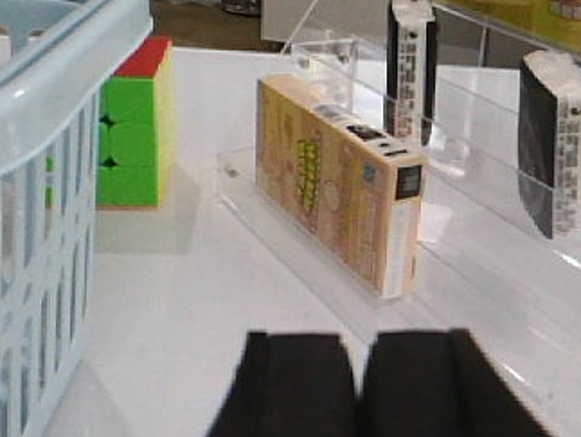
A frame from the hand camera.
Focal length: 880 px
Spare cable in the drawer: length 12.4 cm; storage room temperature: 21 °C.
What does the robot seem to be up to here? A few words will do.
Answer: Picking or placing small boxes
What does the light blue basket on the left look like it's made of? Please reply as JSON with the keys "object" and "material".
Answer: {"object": "light blue basket", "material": "plastic"}
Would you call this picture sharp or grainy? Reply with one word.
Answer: Grainy
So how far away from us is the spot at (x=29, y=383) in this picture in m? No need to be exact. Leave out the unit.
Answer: 0.35
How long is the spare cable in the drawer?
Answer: The spare cable in the drawer is 12.4 cm long.
